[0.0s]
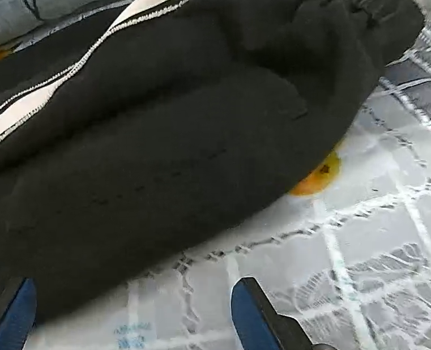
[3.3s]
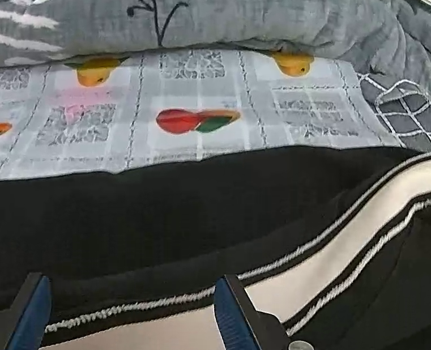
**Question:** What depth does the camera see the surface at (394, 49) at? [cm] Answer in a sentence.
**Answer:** The estimated depth of the surface at (394, 49) from the camera is 37.4 cm.

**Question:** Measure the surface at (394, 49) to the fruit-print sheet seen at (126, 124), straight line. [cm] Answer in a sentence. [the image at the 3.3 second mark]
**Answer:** A straight line from the surface at (394, 49) to the fruit-print sheet seen at (126, 124) would be 33.4 cm long.

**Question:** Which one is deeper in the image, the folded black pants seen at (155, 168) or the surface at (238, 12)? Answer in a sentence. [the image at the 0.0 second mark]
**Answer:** Between the folded black pants seen at (155, 168) and the surface at (238, 12), the one that lies farther from the camera is the surface at (238, 12).

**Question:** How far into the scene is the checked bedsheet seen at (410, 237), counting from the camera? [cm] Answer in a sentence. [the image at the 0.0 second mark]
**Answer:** From the lens, the checked bedsheet seen at (410, 237) is about 12.8 cm away.

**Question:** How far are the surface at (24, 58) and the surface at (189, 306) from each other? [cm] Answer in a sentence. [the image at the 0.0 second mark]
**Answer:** A straight line from the surface at (24, 58) to the surface at (189, 306) would be 28.0 cm long.

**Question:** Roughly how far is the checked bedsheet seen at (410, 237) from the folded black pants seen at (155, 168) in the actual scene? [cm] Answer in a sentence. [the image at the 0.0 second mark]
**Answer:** The vector from the checked bedsheet seen at (410, 237) to the folded black pants seen at (155, 168) has a length of 11.4 cm.

